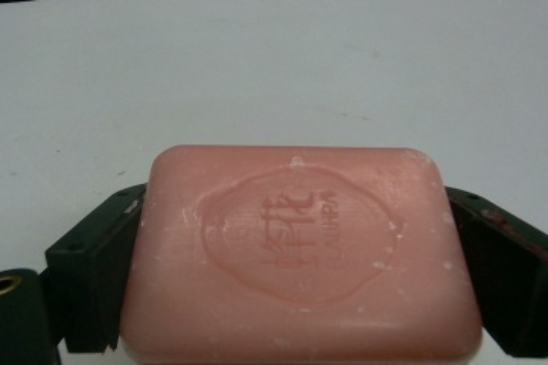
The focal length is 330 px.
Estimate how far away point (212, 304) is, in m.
0.065
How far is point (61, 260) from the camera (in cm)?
6.2
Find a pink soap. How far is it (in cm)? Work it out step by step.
Position in the image: (300, 268)
Edges: (134, 254), (461, 254)
Span in the image = 461 - 134 = 327 px
True span ~ 7.2 cm
Distance from the camera = focal length * true span / span in the image = 330 * 7.2 / 327 = 7.3 cm
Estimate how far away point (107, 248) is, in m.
0.067
